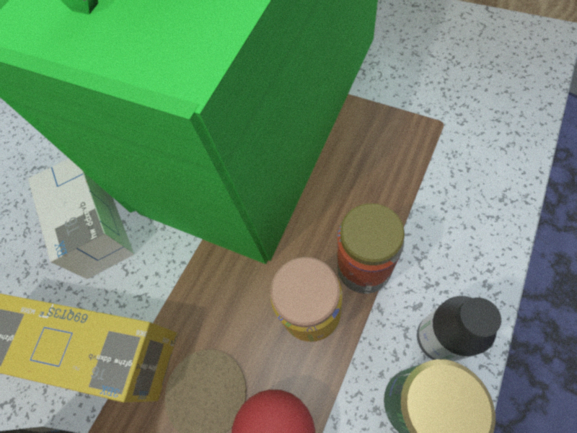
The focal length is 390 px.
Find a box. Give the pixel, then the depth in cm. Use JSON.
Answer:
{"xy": [78, 221], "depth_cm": 44.0}

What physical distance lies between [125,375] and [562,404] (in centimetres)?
126.0

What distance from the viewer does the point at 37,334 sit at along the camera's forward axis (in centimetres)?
38.5

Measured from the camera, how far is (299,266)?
358mm

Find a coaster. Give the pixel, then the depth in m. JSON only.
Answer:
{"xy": [205, 392], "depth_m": 0.413}

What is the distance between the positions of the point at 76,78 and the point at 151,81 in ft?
0.17

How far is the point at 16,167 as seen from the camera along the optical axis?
0.57 meters

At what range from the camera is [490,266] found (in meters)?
0.44

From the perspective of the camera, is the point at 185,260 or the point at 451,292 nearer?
the point at 451,292

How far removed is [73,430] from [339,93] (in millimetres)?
501

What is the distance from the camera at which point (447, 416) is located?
279 millimetres

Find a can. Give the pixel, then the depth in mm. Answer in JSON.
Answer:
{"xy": [438, 400], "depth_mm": 284}

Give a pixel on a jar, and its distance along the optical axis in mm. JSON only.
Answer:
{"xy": [307, 299], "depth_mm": 345}

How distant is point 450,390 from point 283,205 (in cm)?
24.6

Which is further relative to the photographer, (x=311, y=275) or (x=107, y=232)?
(x=107, y=232)

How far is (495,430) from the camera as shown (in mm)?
1102

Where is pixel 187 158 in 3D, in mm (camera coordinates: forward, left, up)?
(275, 72, 41)

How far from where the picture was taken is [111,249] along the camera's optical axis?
460mm

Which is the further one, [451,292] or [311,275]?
[451,292]

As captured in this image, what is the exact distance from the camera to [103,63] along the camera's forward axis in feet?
0.82

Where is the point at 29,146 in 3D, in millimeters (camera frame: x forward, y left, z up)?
(589, 392, 107)
